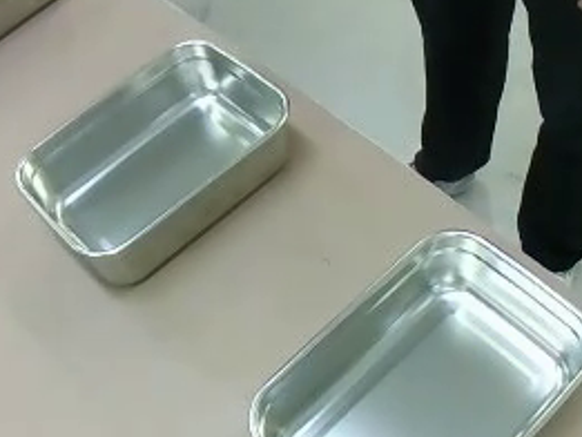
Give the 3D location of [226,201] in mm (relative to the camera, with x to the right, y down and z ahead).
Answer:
(-45, -12, 559)

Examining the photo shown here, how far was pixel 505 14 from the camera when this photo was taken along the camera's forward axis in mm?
1217

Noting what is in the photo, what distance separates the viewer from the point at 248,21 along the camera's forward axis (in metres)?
2.053

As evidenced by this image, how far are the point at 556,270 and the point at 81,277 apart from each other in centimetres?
108.3

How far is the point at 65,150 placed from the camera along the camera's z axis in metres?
0.585

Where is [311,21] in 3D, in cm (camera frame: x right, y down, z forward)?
(5.3, -50.4, 201.7)

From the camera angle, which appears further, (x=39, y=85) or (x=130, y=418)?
(x=39, y=85)

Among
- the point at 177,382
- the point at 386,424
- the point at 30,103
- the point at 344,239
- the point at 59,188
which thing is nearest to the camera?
the point at 386,424

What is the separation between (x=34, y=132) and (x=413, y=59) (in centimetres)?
136.7

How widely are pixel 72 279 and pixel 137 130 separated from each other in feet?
0.434

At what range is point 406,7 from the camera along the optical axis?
6.551ft

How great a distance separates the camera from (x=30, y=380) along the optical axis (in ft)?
1.703

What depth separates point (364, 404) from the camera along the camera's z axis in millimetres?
480

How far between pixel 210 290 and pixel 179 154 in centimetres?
12.7

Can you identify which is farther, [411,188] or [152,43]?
[152,43]

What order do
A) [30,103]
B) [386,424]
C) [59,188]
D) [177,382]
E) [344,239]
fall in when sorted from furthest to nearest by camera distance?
[30,103] → [59,188] → [344,239] → [177,382] → [386,424]

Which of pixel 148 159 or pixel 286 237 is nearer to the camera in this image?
pixel 286 237

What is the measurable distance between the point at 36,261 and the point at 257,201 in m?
0.169

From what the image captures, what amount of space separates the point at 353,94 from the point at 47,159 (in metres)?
1.331

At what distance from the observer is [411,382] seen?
1.585 feet

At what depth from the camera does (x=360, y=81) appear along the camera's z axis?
1.868 meters

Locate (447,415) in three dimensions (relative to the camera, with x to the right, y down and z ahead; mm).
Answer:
(95, 117, 468)

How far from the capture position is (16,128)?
0.661 metres
